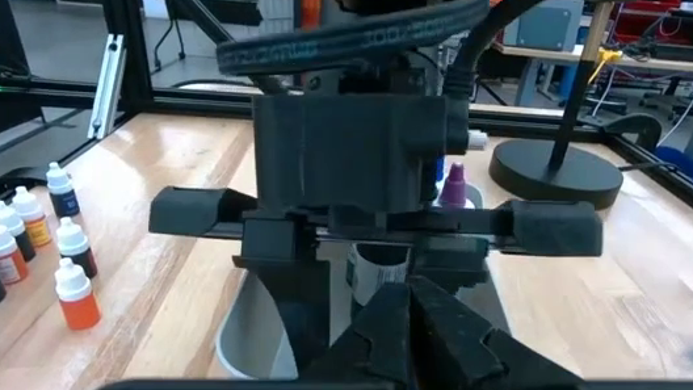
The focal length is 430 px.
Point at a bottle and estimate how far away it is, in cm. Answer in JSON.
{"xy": [29, 210], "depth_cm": 32.8}
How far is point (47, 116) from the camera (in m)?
2.789
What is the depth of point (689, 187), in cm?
51.3
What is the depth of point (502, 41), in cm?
210.9
